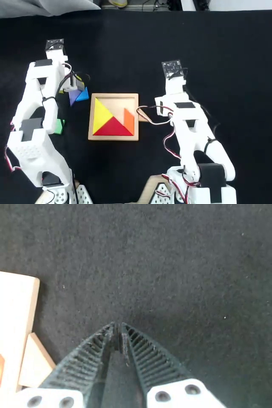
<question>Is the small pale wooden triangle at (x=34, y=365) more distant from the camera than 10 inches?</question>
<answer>No</answer>
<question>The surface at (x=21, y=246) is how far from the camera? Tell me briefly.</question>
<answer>Somewhere near 5.5 inches.</answer>
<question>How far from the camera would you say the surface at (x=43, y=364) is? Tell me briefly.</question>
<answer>Around 5.2 inches.</answer>
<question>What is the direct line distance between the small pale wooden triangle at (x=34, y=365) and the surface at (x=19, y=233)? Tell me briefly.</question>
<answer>Looks like 3.7 inches.</answer>
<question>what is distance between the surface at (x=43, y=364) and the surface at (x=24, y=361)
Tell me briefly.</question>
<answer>Just about 0.5 inches.</answer>
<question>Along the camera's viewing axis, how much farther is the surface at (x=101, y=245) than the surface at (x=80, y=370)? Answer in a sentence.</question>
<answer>I'd say 2.1 inches.</answer>
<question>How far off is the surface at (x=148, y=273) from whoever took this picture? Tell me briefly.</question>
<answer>5.5 inches from the camera.</answer>
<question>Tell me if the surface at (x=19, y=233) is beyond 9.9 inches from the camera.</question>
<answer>No</answer>
